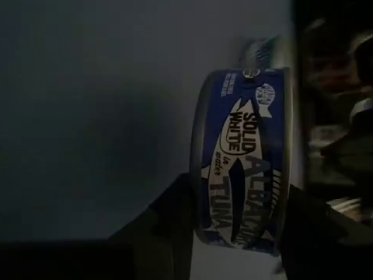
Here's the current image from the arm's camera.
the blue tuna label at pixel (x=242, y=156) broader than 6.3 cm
No
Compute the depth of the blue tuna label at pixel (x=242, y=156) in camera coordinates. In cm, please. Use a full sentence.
From the viewpoint of this photo, the blue tuna label at pixel (x=242, y=156) is 8.2 cm away.
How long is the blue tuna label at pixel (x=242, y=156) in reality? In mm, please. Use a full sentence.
At its longest, the blue tuna label at pixel (x=242, y=156) measures roughly 65 mm.
